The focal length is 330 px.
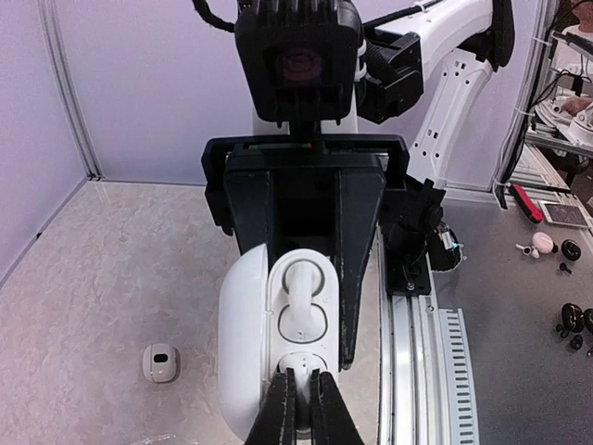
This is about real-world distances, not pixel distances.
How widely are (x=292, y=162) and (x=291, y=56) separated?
57 millimetres

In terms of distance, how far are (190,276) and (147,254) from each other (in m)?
0.103

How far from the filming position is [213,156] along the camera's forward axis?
0.154 metres

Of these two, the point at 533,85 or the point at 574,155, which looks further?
the point at 574,155

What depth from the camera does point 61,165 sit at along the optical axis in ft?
2.175

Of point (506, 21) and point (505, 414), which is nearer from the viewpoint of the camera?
point (506, 21)

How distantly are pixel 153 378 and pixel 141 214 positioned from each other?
364 millimetres

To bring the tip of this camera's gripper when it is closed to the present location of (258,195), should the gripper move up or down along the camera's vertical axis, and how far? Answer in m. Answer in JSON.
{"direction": "up", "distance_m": 0.062}

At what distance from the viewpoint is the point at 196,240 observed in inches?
22.09

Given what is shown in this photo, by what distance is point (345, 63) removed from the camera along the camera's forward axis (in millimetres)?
91

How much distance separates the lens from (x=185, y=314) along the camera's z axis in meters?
0.445

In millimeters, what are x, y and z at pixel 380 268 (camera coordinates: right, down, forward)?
(133, 72, 511)

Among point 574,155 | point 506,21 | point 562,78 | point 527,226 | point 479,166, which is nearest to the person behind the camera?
point 506,21

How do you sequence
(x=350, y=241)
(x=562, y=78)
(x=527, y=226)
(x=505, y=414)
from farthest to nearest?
(x=527, y=226), (x=562, y=78), (x=505, y=414), (x=350, y=241)

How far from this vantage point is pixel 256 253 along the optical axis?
0.107 meters

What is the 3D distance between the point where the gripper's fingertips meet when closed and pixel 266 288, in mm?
33

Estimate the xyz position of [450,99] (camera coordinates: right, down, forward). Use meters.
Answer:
(0.197, -0.158, 0.369)

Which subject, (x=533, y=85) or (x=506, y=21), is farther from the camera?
(x=533, y=85)

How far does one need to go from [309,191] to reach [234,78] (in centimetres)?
53.3

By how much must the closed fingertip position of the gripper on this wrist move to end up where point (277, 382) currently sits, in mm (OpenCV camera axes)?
(-7, -7, -12)

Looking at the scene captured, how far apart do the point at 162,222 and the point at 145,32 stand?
392mm

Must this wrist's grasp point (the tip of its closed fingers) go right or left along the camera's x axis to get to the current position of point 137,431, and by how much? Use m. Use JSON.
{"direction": "left", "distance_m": 0.196}

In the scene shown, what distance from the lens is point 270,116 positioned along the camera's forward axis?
11.5cm

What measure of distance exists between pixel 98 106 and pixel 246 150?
733 millimetres

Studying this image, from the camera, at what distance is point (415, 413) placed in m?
0.334

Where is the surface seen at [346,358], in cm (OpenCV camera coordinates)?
(1.7, 4.8, 10.8)

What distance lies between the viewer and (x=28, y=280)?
47.5cm
